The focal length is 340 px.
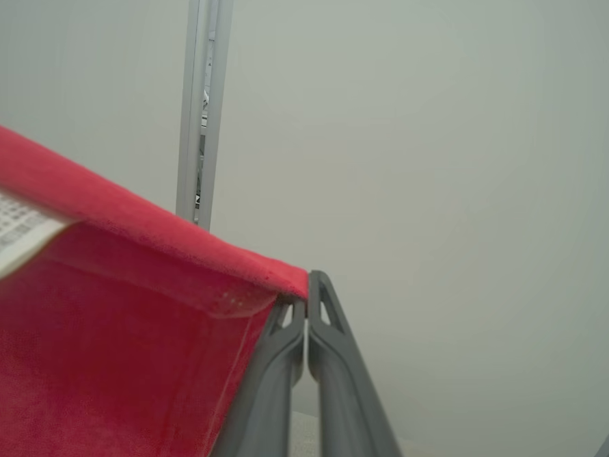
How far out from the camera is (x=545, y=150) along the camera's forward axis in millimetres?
559

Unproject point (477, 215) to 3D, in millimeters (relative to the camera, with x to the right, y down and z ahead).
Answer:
(305, -23, 601)

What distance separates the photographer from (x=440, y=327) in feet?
2.132

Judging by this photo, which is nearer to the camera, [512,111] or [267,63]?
[512,111]

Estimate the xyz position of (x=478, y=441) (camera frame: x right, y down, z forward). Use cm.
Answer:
(36.5, 44.6, 67.1)

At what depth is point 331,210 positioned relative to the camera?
66.2 centimetres

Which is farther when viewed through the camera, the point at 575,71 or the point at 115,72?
the point at 115,72

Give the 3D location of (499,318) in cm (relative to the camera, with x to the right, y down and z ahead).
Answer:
(36.5, 16.8, 62.1)

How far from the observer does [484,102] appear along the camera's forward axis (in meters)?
0.568

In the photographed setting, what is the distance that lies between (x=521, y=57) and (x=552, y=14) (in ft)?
0.230

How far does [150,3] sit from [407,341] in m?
0.816

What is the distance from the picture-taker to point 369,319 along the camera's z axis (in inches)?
26.85

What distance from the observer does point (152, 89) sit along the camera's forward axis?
0.689 meters

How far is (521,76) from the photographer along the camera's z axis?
0.549 meters

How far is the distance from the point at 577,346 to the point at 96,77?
1.074 metres

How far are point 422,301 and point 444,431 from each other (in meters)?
0.298

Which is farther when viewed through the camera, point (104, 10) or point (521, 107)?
point (104, 10)

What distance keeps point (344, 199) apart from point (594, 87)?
1.404 ft

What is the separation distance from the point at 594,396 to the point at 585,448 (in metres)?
0.121

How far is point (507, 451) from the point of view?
66.0 cm

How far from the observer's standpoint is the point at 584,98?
0.533 m
